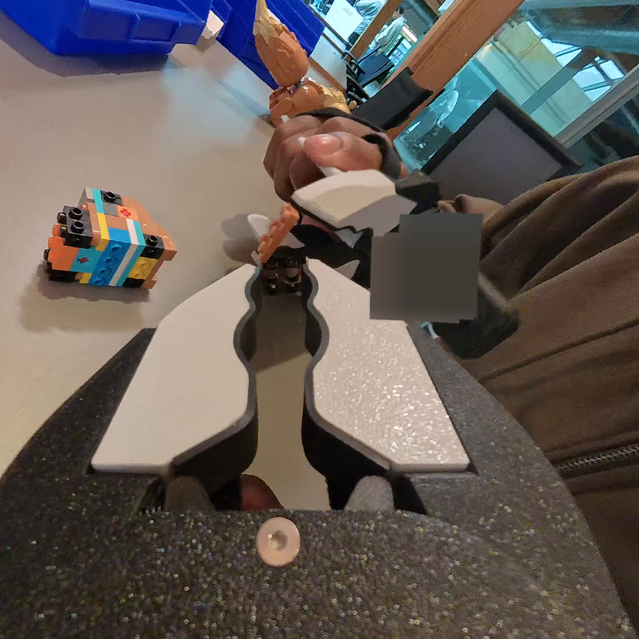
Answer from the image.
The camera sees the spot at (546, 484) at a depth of 7 centimeters.
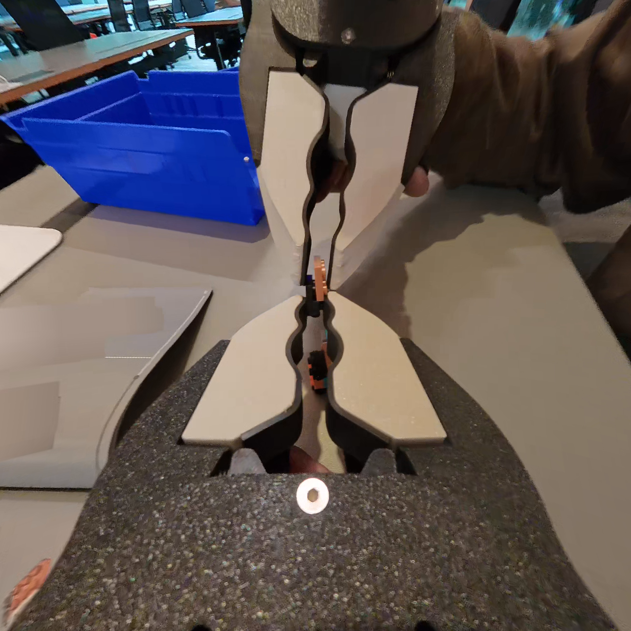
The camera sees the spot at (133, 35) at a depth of 220 centimeters.
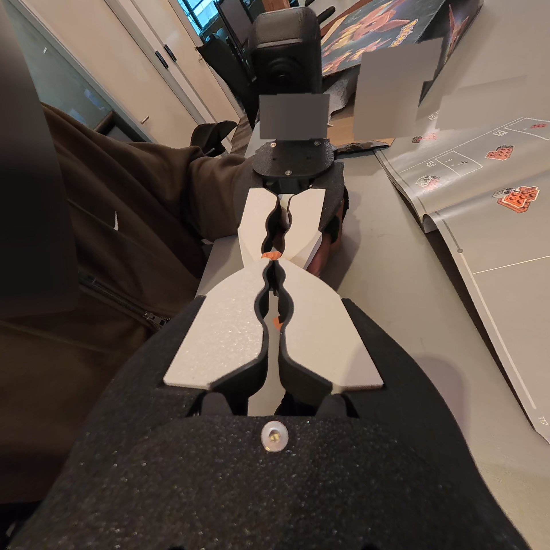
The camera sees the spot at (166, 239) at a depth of 39 centimeters.
